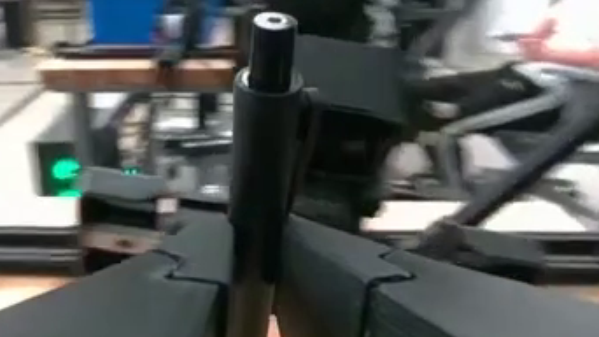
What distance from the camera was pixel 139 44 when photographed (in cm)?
171.3

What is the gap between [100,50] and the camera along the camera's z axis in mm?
1655

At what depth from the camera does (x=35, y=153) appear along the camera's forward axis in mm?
1983

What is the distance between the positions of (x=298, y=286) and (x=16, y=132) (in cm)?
381.2

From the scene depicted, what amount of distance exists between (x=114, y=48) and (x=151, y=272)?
5.725ft

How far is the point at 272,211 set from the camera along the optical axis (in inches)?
3.76

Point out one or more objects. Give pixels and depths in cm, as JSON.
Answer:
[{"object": "thin dark pen", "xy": [261, 127], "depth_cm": 8.9}]

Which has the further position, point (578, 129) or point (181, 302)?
point (578, 129)

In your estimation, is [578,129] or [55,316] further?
[578,129]

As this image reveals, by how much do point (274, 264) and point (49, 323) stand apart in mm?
55

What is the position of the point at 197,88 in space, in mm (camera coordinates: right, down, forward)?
(-282, -218, 1527)

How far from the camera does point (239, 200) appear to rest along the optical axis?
95 millimetres

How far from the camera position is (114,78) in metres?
1.496

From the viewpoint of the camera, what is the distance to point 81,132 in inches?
63.33

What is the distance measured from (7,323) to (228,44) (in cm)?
177.4

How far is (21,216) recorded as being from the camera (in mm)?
625

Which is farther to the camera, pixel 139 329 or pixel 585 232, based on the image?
pixel 585 232

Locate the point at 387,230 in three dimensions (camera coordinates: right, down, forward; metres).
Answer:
(0.092, 0.067, 0.638)
